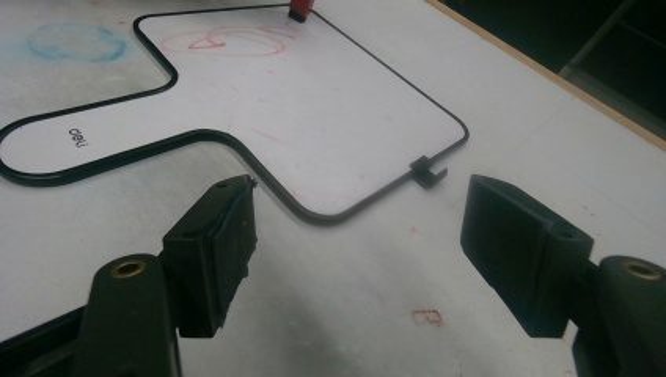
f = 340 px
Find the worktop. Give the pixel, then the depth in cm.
[354, 313], 14.1 cm
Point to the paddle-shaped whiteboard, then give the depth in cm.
[236, 101], 20.2 cm
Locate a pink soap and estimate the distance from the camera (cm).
pink soap not found
